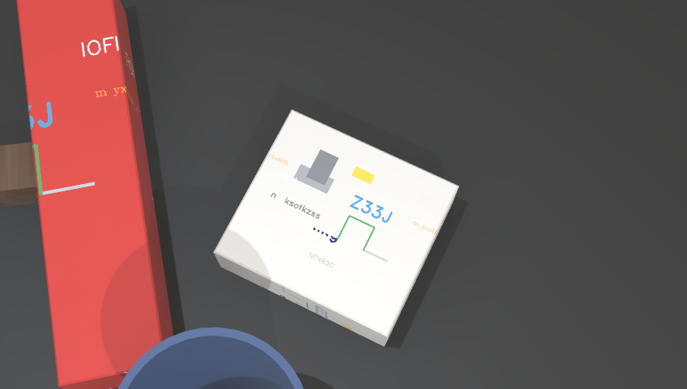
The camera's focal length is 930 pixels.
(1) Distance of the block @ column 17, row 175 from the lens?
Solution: 42.9 cm.
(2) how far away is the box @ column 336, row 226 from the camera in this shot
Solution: 41.5 cm.
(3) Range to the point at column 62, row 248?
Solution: 40.3 cm.
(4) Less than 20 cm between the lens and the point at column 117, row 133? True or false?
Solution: False.
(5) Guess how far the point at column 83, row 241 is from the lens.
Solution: 40.4 cm.
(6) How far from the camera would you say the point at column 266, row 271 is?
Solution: 40.8 cm.
